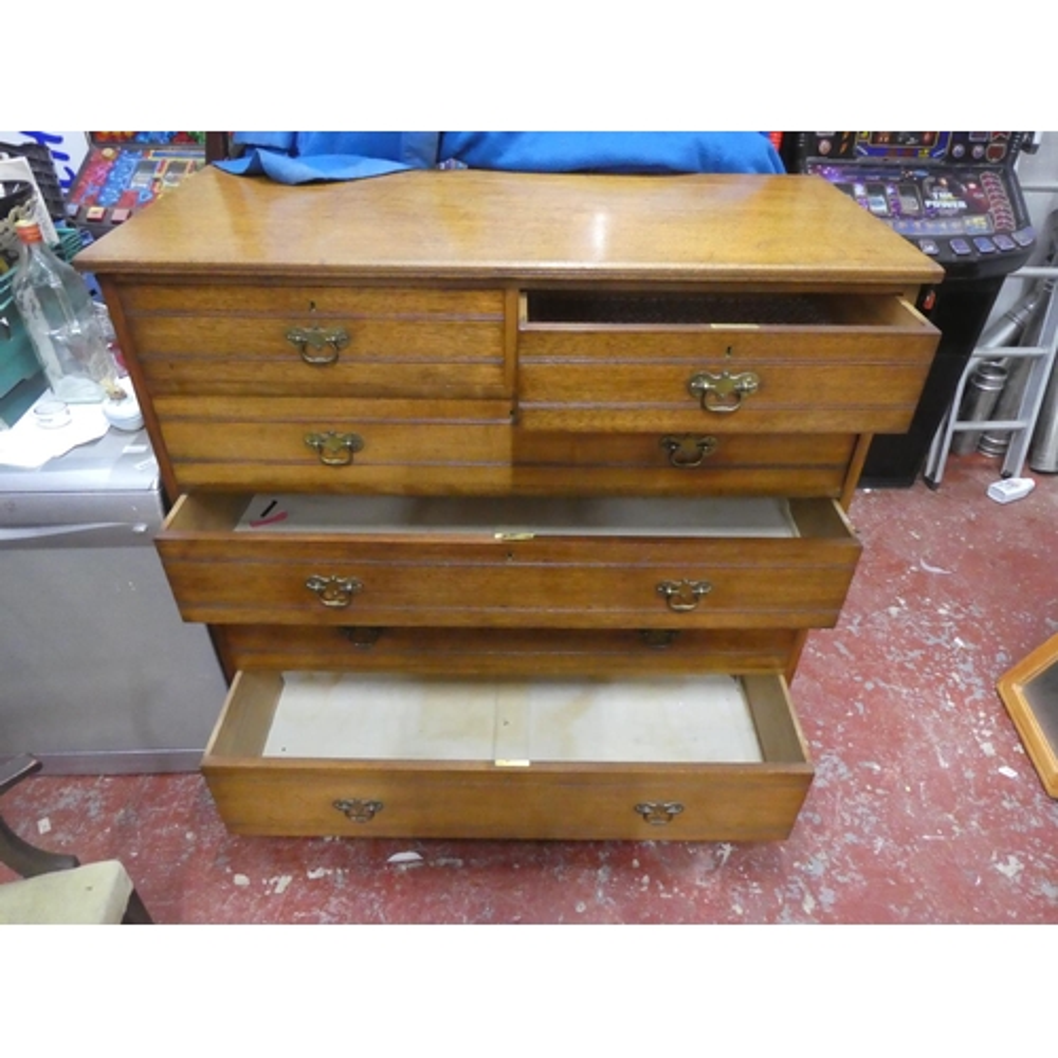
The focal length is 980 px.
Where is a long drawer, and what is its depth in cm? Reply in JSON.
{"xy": [513, 563], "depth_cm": 135.0}
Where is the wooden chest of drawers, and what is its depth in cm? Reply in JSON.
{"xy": [511, 487], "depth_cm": 134.6}
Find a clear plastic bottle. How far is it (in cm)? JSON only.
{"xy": [62, 322], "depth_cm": 159.1}
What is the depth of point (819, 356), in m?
1.175
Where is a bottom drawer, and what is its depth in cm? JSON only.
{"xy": [508, 756], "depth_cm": 157.6}
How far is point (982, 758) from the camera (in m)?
1.786
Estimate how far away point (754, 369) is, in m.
1.186
